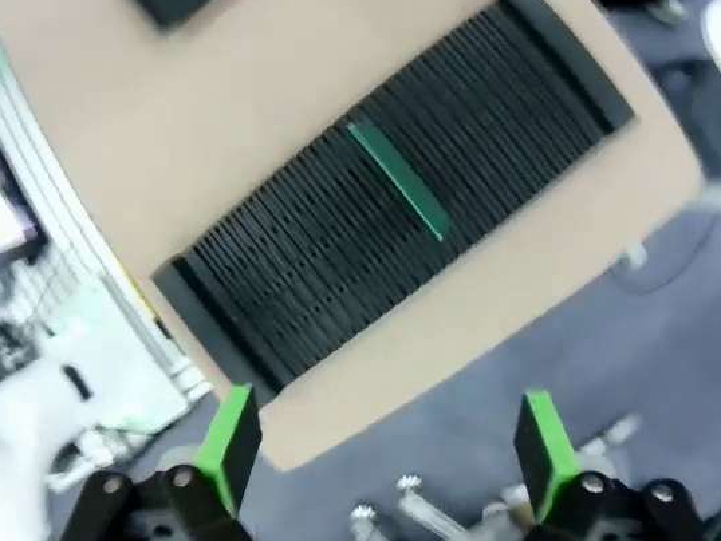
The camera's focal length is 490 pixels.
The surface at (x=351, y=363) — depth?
~19.8 inches.
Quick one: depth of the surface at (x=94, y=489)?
~3.3 inches.
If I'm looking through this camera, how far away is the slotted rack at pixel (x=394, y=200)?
~17.9 inches.
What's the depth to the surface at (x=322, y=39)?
~18.0 inches.
